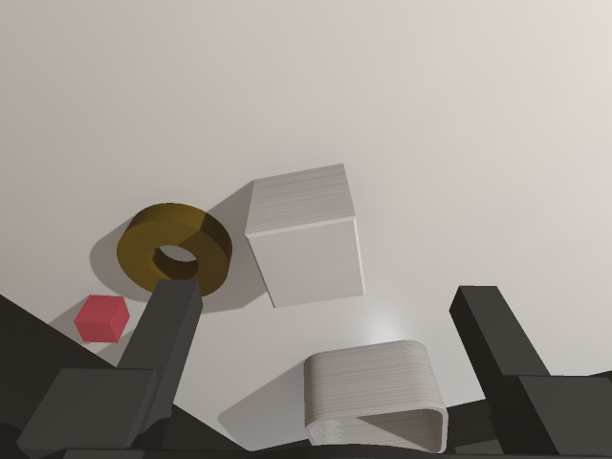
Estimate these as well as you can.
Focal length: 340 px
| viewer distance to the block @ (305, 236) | 16.7 cm. |
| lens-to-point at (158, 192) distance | 21.4 cm. |
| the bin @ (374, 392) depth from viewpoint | 28.7 cm. |
